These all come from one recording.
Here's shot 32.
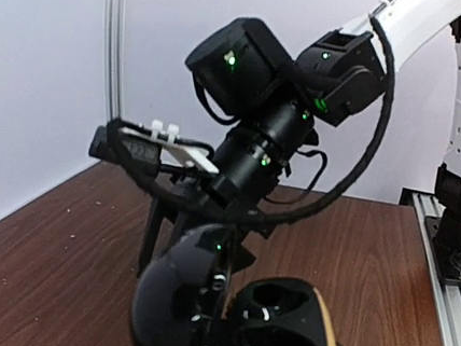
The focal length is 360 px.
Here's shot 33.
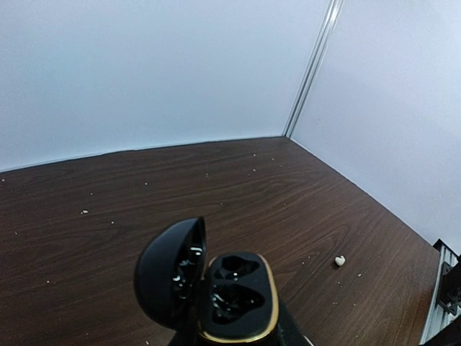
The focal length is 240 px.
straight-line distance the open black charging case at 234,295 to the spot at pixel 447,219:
82.5 cm
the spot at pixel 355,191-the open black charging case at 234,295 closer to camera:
The open black charging case at 234,295
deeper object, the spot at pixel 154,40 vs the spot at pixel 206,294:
The spot at pixel 154,40
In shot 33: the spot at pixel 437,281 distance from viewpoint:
42.5 cm
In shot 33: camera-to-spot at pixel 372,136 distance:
71.9 cm
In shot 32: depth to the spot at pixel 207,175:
27.4 cm
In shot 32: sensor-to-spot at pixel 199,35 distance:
75.7 cm
